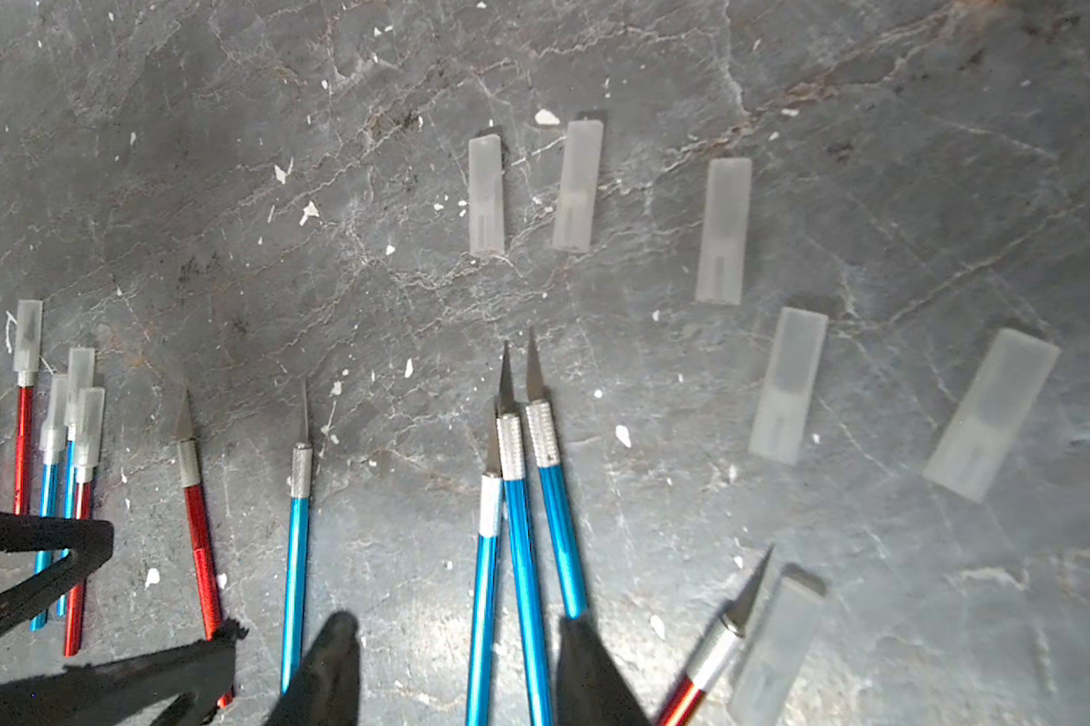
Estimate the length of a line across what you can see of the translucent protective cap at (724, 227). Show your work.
Real size ≈ 4.1 cm
Opposite edges: (717, 302), (732, 159)
Apparent size = √((732 − 717)² + (302 − 159)²) = 144 px
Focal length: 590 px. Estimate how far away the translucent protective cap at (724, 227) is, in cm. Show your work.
Distance from the camera = focal length × real size ÷ apparent size = 590 × 4.1 ÷ 144 = 16.8 cm
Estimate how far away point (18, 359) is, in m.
0.351
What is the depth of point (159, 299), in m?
0.307
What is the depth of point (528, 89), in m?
0.213
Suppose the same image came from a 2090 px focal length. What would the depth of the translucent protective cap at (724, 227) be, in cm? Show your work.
Distance from the camera = focal length × real size ÷ apparent size = 2090 × 4.1 ÷ 144 = 59.5 cm
